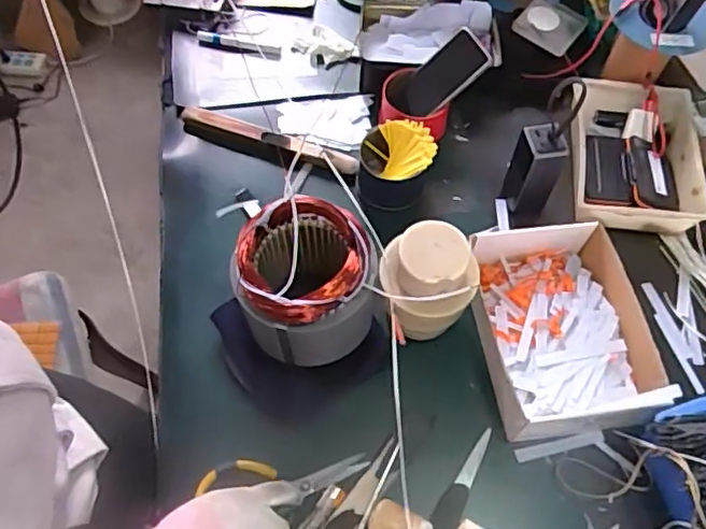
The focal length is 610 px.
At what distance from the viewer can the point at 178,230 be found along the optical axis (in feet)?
2.863

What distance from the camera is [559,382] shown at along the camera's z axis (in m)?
0.722

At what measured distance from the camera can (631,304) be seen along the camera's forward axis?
76.4 centimetres

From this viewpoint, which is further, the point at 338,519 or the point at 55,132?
the point at 55,132

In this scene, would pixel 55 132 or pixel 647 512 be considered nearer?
pixel 647 512

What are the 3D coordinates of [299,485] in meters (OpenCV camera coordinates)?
(-0.059, 0.243, 0.672)

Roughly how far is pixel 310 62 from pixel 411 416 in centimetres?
61.8

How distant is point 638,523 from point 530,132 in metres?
0.475

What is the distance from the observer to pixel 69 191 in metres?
1.829

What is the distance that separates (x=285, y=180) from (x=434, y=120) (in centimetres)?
23.4

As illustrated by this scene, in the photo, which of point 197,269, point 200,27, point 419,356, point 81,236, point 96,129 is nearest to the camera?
point 419,356

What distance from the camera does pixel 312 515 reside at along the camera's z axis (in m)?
0.667

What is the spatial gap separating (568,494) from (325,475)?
0.904 feet

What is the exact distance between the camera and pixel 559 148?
769mm

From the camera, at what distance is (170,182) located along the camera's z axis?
0.919 m

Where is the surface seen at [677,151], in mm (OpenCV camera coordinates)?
(467, -164, 881)

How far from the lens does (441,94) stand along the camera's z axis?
0.880m

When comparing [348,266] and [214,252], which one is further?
[214,252]

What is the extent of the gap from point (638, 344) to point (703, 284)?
0.153m

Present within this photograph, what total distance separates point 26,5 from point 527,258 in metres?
2.361

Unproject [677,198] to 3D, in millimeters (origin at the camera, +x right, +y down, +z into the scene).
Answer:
(444, -91, 837)

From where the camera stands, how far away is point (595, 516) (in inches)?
26.59

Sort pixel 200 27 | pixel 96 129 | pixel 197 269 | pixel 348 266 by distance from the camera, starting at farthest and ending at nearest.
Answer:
pixel 96 129 > pixel 200 27 > pixel 197 269 > pixel 348 266
